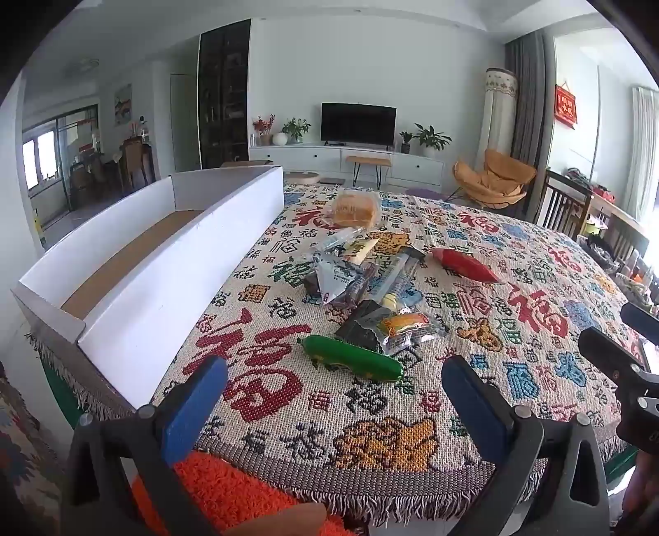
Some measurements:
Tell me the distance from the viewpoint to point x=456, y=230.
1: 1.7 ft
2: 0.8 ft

1

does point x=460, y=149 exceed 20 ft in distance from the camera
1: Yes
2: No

2

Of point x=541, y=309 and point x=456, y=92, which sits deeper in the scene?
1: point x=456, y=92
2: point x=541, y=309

1

